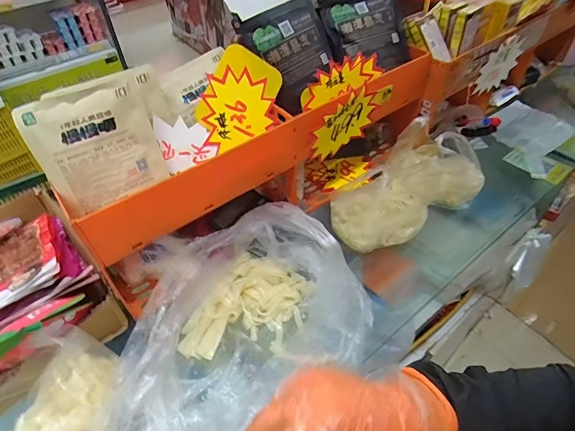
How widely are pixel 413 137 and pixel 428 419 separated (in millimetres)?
545

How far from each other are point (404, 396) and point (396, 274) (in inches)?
20.85

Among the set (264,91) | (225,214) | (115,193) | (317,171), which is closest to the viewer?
(115,193)

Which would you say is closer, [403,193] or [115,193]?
[115,193]

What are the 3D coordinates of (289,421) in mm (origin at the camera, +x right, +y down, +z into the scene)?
(1, 146, 268)

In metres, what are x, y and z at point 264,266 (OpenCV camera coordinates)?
(-0.038, 0.085, 0.633)

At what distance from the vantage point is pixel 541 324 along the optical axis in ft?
4.903

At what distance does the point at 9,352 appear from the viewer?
1.550 feet

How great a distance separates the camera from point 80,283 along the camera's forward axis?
549mm

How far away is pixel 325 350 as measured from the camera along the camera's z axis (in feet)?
1.769

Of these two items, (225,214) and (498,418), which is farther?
(225,214)

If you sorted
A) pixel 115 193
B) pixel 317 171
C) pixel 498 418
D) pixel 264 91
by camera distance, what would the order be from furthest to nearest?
pixel 317 171 → pixel 264 91 → pixel 115 193 → pixel 498 418

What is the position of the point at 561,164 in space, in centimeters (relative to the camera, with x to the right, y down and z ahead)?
(58.8, -11.0, 81.9)

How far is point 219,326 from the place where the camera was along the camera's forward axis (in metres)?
0.584

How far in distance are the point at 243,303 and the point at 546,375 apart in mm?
399

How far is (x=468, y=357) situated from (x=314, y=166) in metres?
1.168

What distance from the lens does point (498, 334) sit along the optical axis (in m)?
1.485

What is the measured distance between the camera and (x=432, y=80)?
0.782m

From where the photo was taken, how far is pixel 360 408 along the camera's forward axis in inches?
10.93

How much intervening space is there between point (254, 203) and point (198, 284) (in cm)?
21.1

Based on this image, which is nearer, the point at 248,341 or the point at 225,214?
the point at 248,341

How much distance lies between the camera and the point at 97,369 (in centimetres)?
51.1

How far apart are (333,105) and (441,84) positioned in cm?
31.7
